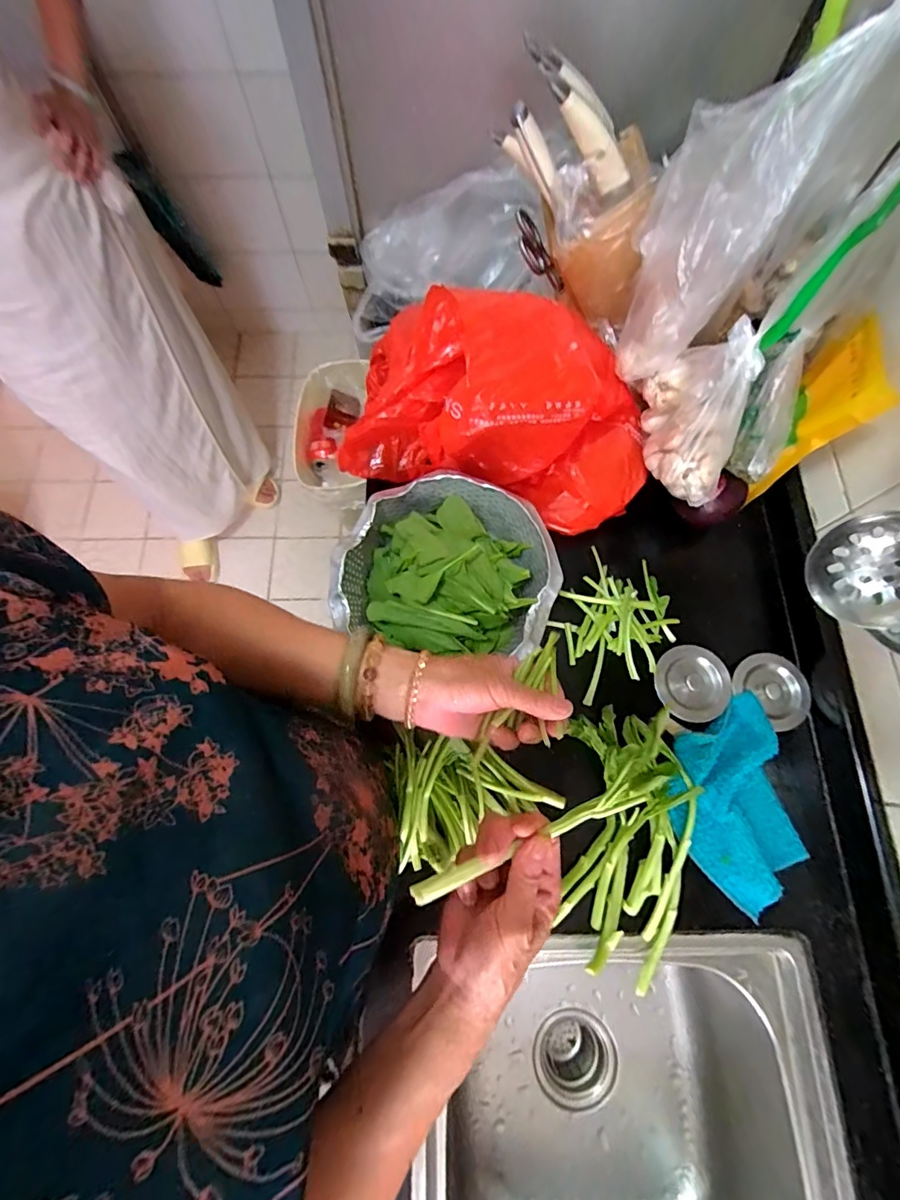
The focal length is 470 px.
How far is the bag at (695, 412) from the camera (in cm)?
46.7
